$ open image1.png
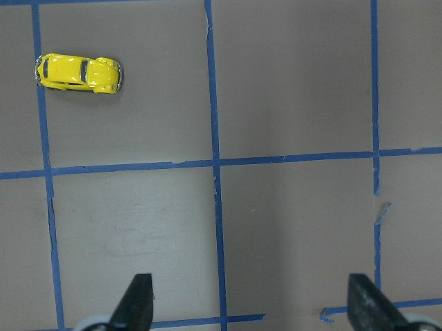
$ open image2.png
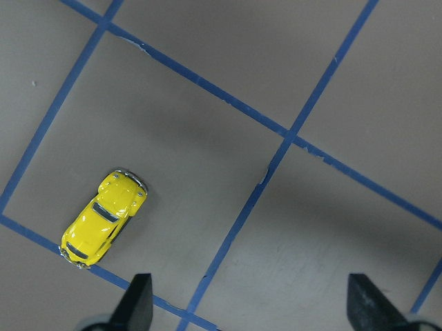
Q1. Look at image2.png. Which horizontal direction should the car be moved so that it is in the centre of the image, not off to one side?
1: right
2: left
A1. 1

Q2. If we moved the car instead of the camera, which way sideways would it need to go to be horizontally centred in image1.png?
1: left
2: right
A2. 2

